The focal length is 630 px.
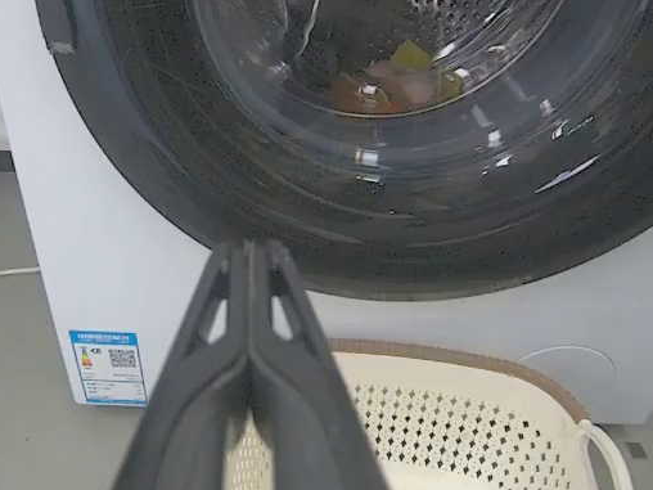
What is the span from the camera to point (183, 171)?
46.6cm

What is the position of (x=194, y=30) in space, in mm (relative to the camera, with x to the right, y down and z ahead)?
(-95, -155, 442)

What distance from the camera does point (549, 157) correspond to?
0.477 meters

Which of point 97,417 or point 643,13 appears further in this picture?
point 97,417

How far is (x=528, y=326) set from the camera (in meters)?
0.610

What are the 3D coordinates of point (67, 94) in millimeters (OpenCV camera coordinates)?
(-195, -113, 454)

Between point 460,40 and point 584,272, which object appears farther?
point 584,272

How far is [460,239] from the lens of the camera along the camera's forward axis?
50.1 centimetres

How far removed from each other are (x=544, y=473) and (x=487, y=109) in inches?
12.99

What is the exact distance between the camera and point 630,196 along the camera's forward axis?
474mm

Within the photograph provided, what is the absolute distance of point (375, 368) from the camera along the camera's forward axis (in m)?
0.612

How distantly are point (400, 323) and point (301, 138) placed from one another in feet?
0.680

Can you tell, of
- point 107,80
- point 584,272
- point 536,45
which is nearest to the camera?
point 107,80

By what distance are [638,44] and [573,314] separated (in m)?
0.263

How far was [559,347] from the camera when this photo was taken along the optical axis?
0.627m

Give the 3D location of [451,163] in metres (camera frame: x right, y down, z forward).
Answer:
(0.099, -0.064, 0.512)

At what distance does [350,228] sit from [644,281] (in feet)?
0.903

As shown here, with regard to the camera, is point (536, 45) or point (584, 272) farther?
point (584, 272)

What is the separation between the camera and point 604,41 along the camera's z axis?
45.5cm

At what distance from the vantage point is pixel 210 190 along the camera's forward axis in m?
0.478

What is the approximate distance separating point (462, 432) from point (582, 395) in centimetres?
13.5

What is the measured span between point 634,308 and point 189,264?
0.404 m

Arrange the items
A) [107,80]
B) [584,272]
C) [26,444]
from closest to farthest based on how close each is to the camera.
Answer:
1. [107,80]
2. [584,272]
3. [26,444]
